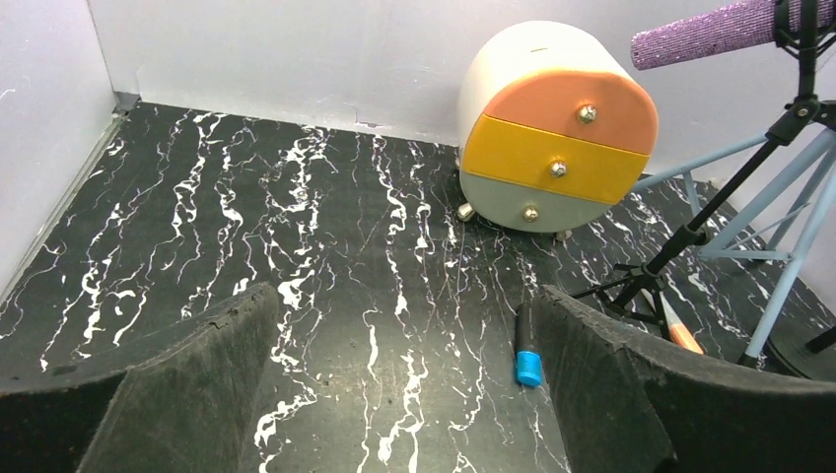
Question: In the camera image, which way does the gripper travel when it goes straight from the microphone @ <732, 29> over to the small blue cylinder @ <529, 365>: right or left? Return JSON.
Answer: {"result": "left"}

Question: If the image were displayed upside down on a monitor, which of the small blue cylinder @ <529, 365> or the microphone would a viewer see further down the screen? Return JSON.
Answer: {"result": "the microphone"}

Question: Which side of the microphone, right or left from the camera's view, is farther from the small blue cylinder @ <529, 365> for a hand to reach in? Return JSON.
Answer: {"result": "right"}

